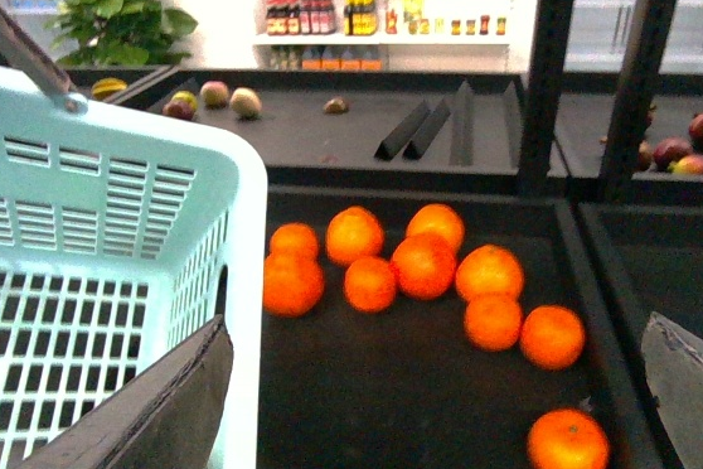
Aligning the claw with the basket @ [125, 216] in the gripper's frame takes 20.5 cm left and 11.8 cm down.
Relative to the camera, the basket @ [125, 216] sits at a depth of 37.6 cm.
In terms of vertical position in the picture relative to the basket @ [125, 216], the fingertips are further down.
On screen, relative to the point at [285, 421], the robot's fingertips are higher.
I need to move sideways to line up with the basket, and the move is 20.5 cm left.
